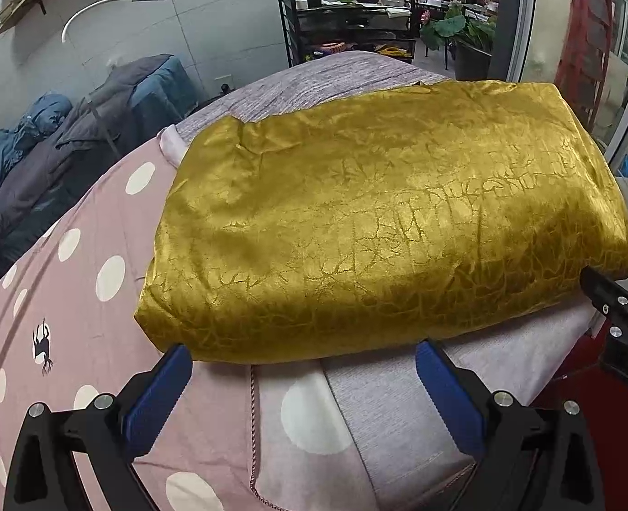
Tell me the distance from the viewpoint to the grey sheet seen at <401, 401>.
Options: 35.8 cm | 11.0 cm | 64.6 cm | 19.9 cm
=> 19.9 cm
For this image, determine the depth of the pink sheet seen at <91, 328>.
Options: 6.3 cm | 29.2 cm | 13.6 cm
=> 29.2 cm
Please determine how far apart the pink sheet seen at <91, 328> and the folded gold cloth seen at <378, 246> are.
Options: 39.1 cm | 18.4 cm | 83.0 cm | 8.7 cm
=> 39.1 cm
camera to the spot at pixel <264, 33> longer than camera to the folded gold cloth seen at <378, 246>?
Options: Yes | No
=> Yes
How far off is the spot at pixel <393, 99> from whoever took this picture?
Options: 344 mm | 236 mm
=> 236 mm
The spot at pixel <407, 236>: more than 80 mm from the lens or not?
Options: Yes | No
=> Yes
